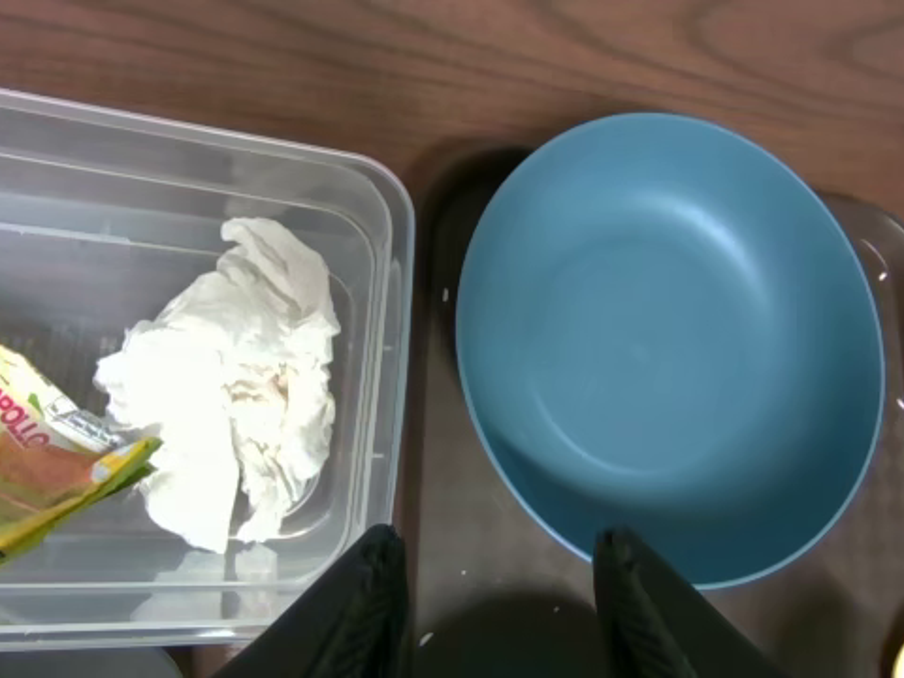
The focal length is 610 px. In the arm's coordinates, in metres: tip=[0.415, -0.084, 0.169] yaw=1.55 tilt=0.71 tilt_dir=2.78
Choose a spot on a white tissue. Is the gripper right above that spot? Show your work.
White tissue: pixel (213, 377)
Where the gripper would land: (377, 501)
Offset right in the picture ≈ -0.061 m
Offset up in the picture ≈ 0.042 m
Picture right, in the arm's axes = (cos(yaw), sin(yaw)) = (cos(1.55), sin(1.55)) = (0.021, 1.000)
Picture up, in the arm's axes = (-sin(yaw), cos(yaw)) = (-1.000, 0.021)
Move = offset right * picture right + offset up * picture up = -0.061 * (0.021, 1.000) + 0.042 * (-1.000, 0.021) = (-0.043, -0.060) m
New position = tip + move = (0.415, -0.084) + (-0.043, -0.060) = (0.372, -0.144) m
Distance to move = sqrt((-0.043)^2 + (-0.060)^2) = 0.074 m
Lined up (within 0.02 m)? 0.074 >= 0.02, so no
